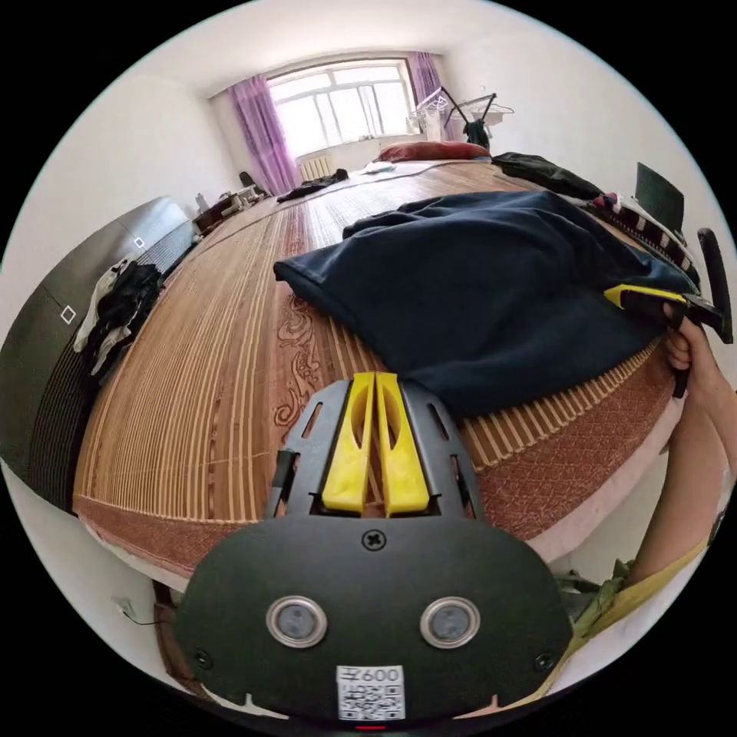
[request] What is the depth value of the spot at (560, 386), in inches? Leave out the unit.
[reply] 6.3
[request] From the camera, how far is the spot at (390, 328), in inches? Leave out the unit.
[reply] 8.3
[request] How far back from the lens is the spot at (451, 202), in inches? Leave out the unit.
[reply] 11.6
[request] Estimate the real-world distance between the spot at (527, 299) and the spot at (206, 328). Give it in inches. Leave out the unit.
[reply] 20.7
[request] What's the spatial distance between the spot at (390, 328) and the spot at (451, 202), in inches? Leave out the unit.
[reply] 11.6
